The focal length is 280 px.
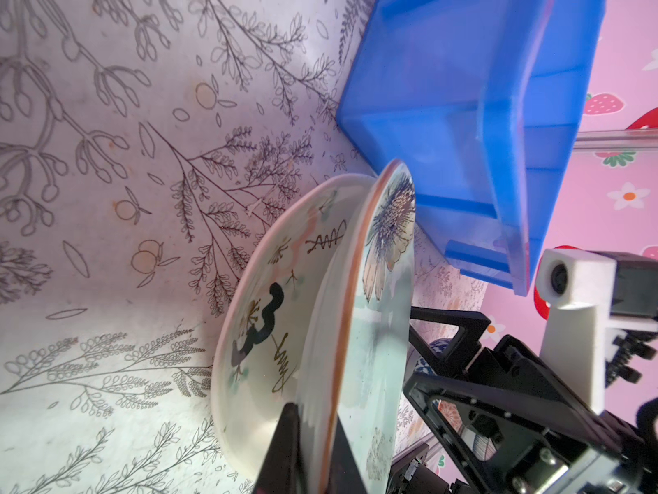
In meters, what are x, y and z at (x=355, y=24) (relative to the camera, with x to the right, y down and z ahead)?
(0.015, -0.127, 0.177)

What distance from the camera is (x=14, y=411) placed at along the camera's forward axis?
85 millimetres

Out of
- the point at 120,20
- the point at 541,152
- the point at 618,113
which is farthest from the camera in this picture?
the point at 618,113

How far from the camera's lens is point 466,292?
561mm

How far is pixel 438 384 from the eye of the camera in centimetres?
15.5

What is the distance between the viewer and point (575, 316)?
180 mm

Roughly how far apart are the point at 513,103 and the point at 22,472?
0.219m

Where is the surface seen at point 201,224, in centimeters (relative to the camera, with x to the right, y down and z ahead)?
(-6.0, -0.9, 12.5)

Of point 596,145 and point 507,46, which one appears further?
point 596,145

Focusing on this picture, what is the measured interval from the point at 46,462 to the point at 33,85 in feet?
0.408

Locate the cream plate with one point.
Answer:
(264, 274)

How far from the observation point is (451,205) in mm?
211

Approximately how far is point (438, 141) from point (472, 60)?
1.37 inches

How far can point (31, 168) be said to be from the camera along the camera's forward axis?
0.080 meters

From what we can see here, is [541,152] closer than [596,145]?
Yes

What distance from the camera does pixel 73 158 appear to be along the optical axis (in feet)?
0.286

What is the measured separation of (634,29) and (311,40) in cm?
67.1

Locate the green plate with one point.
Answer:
[379, 350]

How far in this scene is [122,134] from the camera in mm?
96
